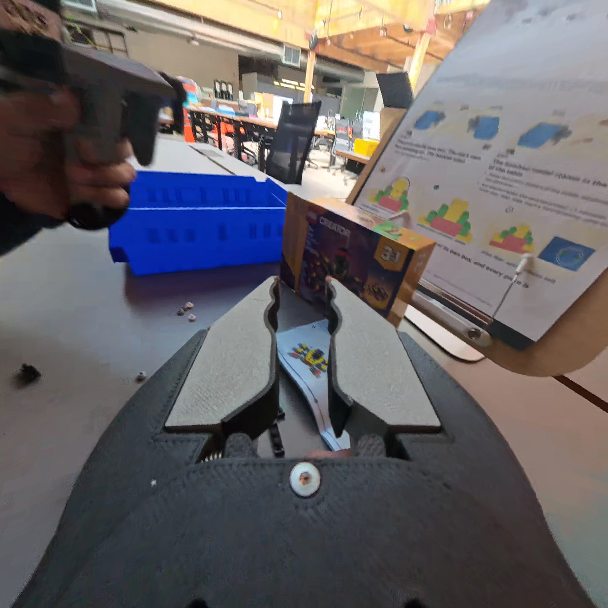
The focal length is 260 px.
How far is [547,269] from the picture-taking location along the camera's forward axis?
0.24 metres

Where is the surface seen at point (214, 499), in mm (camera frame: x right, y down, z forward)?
(-16, 36, 47)

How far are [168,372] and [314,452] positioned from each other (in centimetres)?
18.0

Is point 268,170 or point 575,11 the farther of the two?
point 268,170

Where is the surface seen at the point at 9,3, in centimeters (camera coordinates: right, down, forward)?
(-20.6, -21.0, 17.8)

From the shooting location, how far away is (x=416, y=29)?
492.9cm

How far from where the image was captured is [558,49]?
0.898 ft

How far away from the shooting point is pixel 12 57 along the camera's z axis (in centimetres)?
15.2

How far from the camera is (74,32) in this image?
4.61 m

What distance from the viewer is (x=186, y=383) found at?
7.4cm

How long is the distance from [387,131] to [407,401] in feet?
1.41

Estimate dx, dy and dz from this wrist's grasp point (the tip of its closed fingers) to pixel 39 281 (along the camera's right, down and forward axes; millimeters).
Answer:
(-351, -15, 187)

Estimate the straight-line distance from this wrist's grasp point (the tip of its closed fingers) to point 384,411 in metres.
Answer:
0.10

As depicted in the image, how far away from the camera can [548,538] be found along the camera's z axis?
4.6 centimetres

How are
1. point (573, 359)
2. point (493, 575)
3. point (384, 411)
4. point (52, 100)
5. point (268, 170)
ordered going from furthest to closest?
point (268, 170) → point (573, 359) → point (52, 100) → point (384, 411) → point (493, 575)

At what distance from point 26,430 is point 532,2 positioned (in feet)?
2.24

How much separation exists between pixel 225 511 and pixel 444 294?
310mm

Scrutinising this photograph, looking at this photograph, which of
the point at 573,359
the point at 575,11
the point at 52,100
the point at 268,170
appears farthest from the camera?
the point at 268,170

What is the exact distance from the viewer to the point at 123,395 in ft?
0.76

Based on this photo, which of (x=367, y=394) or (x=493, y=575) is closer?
(x=493, y=575)

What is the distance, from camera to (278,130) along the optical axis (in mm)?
1651

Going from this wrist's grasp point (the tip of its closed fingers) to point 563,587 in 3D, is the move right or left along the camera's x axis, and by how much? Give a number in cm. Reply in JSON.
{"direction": "right", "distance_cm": 4.2}

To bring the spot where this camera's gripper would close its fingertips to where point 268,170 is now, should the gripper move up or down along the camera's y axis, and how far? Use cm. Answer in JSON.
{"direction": "up", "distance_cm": 89.9}

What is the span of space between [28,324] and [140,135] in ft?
0.81

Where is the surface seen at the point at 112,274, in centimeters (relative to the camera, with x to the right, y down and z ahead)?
(-28.0, -4.3, 37.3)

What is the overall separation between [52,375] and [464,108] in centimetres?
53.6

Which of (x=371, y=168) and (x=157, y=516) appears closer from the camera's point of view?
(x=157, y=516)
